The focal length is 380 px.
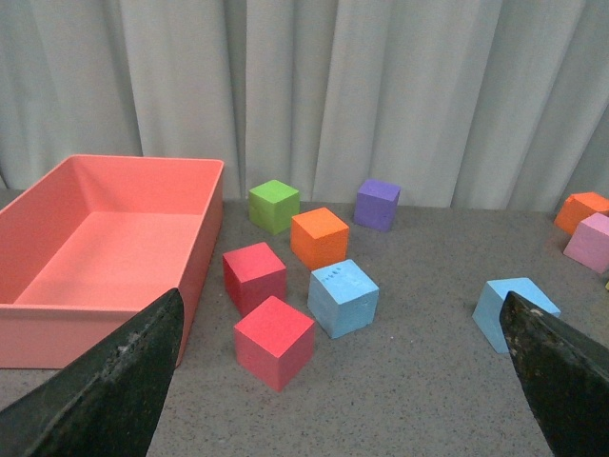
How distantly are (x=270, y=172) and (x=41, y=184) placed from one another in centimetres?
35.2

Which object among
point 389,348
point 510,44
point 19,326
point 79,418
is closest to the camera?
point 79,418

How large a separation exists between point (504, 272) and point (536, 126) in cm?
26.5

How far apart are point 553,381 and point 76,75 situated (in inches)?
28.01

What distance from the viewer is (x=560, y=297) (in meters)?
0.53

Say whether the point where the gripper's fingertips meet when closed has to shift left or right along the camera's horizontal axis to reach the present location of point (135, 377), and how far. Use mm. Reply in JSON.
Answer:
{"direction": "left", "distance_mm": 44}

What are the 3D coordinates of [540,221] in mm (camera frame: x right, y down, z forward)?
(453, -25, 720)

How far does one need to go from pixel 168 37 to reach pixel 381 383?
1.862 ft

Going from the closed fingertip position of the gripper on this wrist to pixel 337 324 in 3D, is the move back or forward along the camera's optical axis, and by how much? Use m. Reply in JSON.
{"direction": "forward", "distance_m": 0.334}

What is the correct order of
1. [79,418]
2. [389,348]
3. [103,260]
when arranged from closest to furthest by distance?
[79,418]
[389,348]
[103,260]

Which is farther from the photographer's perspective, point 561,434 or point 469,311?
point 469,311

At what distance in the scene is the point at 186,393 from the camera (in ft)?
1.24

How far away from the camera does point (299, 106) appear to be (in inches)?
25.61

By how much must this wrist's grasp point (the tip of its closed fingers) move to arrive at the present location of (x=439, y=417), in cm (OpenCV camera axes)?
(12.4, 16.3, 27.2)

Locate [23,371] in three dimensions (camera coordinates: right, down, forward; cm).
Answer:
(-28.9, 14.1, 38.7)

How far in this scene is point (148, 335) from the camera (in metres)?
0.08

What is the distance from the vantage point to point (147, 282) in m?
0.51

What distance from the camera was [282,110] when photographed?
2.071ft

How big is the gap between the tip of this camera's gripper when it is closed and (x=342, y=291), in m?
0.34

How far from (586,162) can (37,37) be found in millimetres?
965

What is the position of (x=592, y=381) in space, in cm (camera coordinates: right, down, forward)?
(5.4, 2.8, 7.1)

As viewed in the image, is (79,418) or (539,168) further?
(539,168)

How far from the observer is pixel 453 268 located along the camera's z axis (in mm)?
581

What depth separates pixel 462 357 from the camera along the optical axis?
0.44m

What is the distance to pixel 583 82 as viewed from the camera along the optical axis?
62.7 centimetres

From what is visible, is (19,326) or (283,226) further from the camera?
(283,226)

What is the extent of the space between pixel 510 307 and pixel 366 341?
37.1 cm
